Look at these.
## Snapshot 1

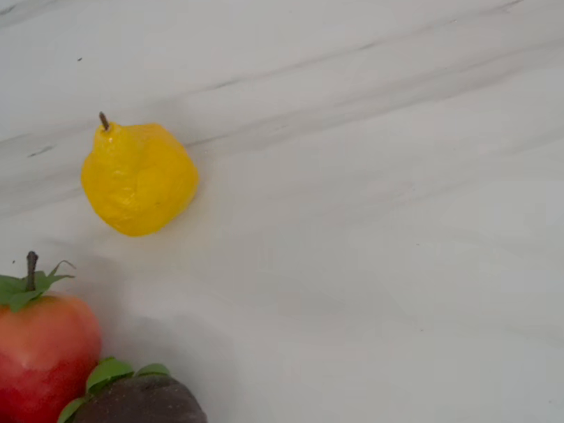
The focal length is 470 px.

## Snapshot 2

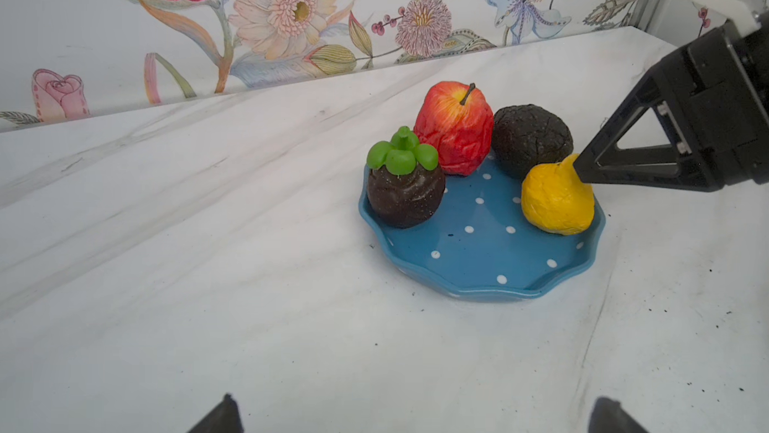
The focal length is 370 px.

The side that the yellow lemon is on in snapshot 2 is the right.
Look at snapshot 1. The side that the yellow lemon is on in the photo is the left.
